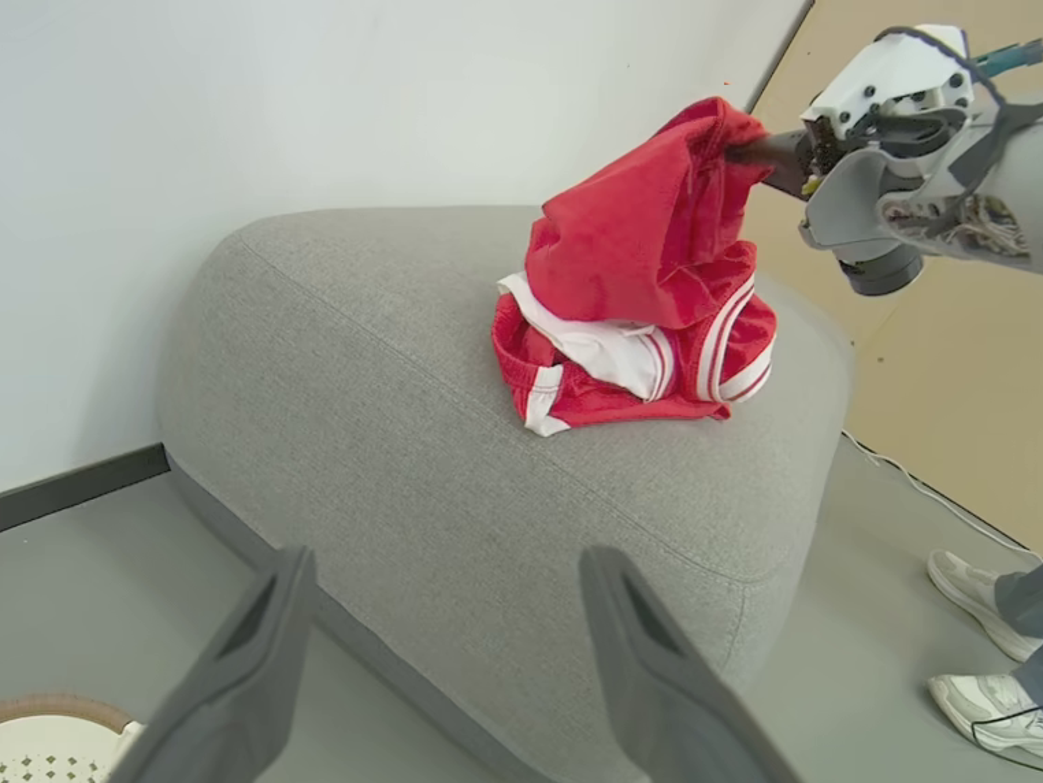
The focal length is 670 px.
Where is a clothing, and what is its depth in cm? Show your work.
Location: (634, 327)
Opposite edges: (621, 157), (647, 418)
Size in the image = √((647 - 621)² + (418 - 157)²) = 262 px
Real size ≈ 17.3 cm
Depth = focal length · real size / size in the image = 670 · 17.3 / 262 = 44.2 cm
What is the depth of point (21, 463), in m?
0.59
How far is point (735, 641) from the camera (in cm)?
43.2
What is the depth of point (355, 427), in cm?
49.2
